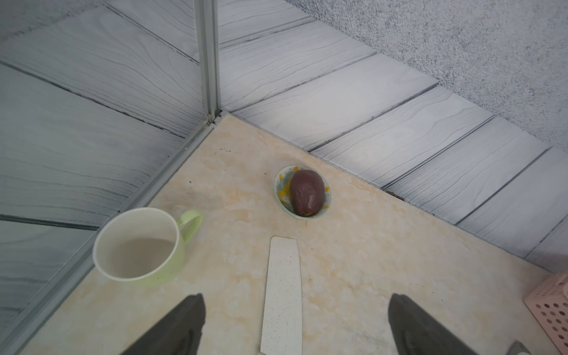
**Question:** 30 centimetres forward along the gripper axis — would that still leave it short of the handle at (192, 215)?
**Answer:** No.

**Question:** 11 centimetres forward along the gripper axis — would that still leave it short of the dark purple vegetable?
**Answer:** Yes.

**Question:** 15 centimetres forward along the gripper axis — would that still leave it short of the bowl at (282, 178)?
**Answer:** Yes.

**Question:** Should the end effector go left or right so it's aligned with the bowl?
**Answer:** Left.

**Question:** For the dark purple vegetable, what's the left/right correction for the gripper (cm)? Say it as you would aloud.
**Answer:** Three centimetres right.

